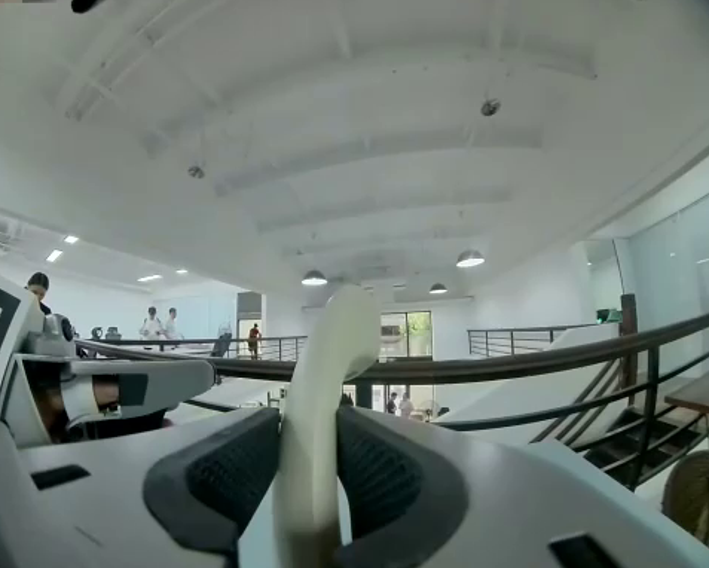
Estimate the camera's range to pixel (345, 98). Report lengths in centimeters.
237.1 centimeters
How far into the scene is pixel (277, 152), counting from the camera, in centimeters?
304.7 centimeters
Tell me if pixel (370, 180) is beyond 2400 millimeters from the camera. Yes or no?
yes
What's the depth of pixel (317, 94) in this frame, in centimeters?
224.7 centimeters
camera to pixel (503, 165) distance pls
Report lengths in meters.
3.498 meters
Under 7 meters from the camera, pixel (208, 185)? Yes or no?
yes
